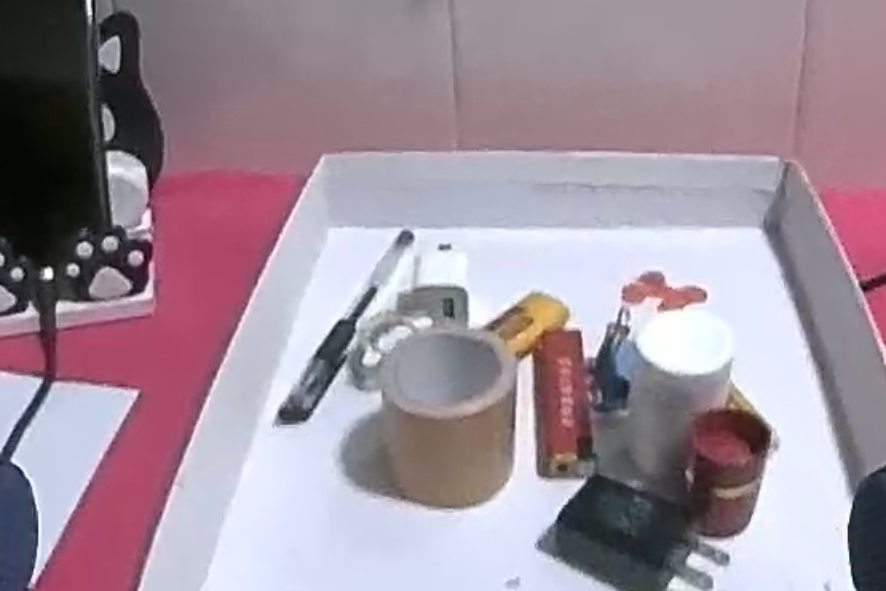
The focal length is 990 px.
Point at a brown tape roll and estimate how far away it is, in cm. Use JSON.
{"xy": [447, 420], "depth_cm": 32.9}
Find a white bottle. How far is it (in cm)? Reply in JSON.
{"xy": [682, 380], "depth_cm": 32.6}
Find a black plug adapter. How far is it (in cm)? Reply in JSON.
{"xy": [623, 532], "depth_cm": 31.0}
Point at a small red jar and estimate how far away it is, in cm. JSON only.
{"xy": [730, 468], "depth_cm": 31.2}
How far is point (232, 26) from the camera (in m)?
0.54
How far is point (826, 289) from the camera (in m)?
0.42
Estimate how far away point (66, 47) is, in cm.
47.1
